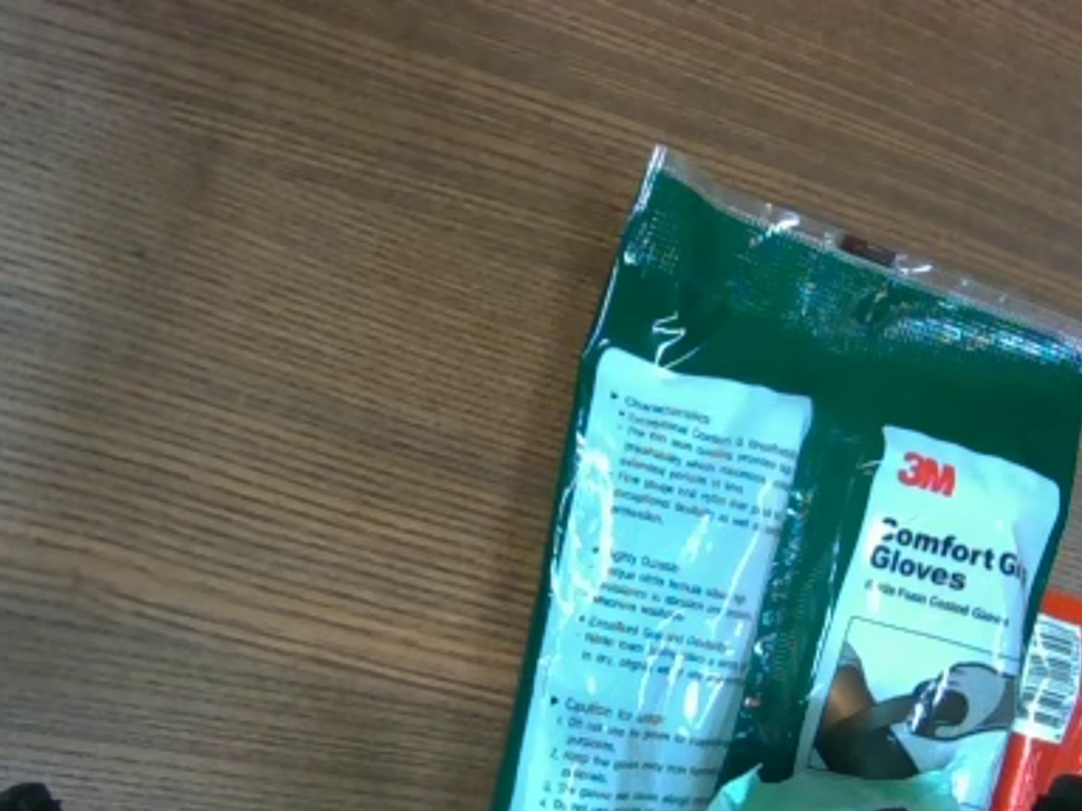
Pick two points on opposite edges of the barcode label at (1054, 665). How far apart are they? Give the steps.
Real span ≈ 3.1 cm
Edge pixels: (1039, 739), (1063, 622)
Apparent span = √((1063 - 1039)² + (739 - 622)²) = 119 px
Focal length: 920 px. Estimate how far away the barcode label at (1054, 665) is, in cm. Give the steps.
Depth = focal length · real span / apparent span = 920 · 3.1 / 119 = 24.0 cm
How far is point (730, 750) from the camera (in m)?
0.208
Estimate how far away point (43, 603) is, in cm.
18.3
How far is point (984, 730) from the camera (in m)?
0.226
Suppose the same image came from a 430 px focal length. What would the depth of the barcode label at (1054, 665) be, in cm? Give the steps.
Depth = focal length · real span / apparent span = 430 · 3.1 / 119 = 11.2 cm
